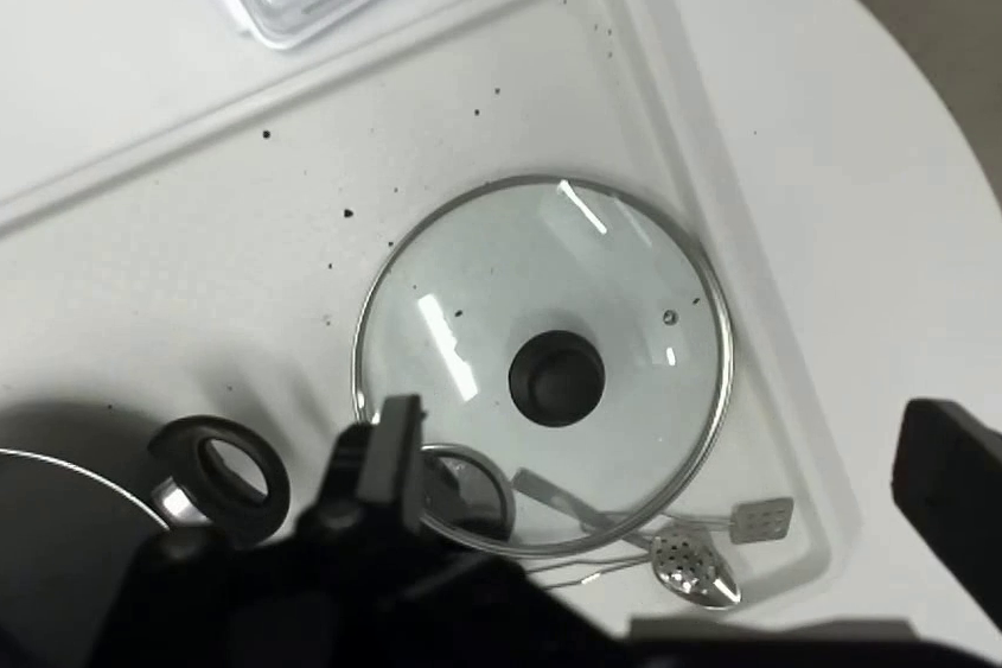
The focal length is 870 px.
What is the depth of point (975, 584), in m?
0.136
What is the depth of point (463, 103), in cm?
54.0
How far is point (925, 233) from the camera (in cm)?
57.2
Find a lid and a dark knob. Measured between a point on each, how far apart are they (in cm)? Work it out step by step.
Lid: pixel (546, 317), depth: about 56.9 cm
Dark knob: pixel (556, 376), depth: about 52.0 cm
Difference in the image plane: about 3.6 cm
Depth difference = 56.9 - 52.0 = 4.9 cm
Distance = sqrt(difference in the image plane^2 + depth difference^2) = sqrt(3.6^2 + 4.9^2) = 6.1 cm
